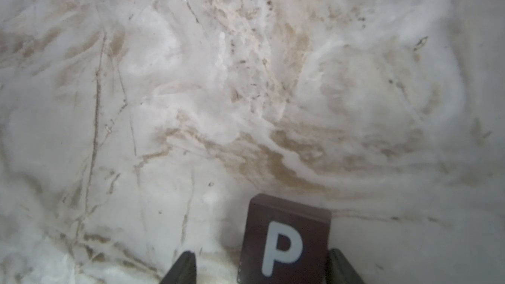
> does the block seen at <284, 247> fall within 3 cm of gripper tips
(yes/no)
yes
